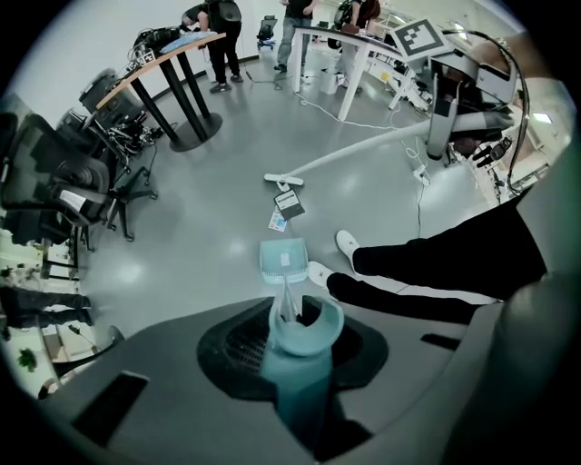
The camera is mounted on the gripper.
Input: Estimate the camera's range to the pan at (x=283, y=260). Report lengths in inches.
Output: 30.1
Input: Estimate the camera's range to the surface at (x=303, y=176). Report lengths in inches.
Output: 35.2
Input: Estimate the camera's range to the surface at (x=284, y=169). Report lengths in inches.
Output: 35.3
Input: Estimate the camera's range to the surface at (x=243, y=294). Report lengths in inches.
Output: 27.9
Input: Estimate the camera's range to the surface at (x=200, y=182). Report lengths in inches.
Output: 33.6
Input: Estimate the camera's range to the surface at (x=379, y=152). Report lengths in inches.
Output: 39.4
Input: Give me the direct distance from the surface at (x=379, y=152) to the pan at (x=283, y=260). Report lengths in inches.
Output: 48.3
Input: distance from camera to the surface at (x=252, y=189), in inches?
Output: 33.6
